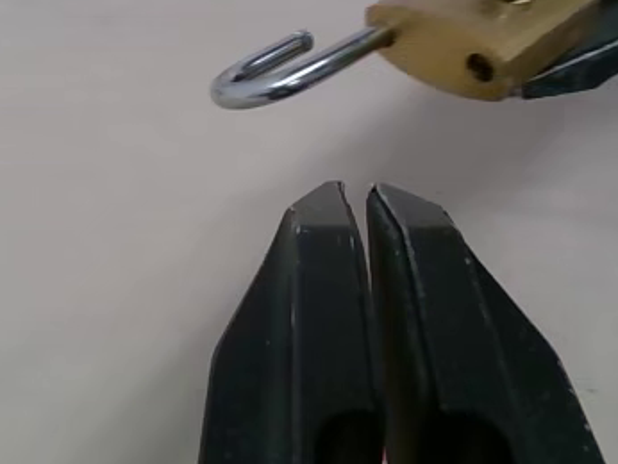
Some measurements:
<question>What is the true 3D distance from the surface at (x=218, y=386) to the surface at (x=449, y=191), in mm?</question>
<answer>approximately 230 millimeters</answer>
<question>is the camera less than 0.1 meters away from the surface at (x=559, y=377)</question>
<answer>yes</answer>
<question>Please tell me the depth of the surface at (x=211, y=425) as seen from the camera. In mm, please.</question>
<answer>approximately 63 millimeters</answer>
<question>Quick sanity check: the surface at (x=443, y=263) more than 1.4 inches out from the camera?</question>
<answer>yes</answer>
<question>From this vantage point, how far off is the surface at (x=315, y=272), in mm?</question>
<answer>approximately 73 millimeters</answer>
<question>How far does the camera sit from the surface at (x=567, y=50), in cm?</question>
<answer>approximately 10.4 centimeters</answer>
